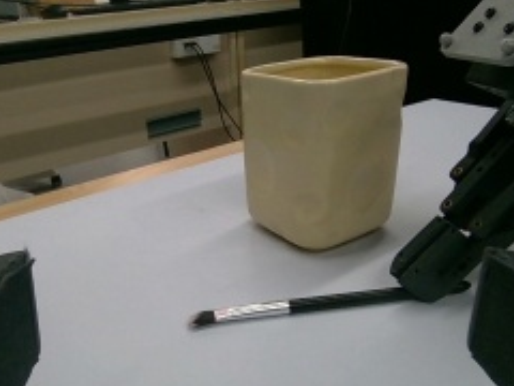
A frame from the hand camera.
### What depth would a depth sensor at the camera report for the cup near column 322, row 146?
0.265 m

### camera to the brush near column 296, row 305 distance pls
0.252 m

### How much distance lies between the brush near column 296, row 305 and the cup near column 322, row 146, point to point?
0.091 m

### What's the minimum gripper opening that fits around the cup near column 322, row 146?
0.096 m

